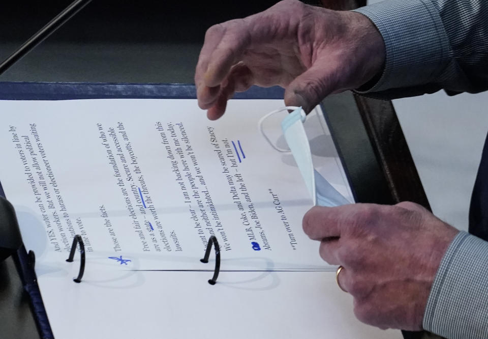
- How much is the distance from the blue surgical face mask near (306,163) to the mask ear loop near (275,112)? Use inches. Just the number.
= 1.9
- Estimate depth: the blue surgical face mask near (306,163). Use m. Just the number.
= 0.682
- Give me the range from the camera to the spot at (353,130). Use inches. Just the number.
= 32.4
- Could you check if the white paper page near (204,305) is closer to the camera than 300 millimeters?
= No
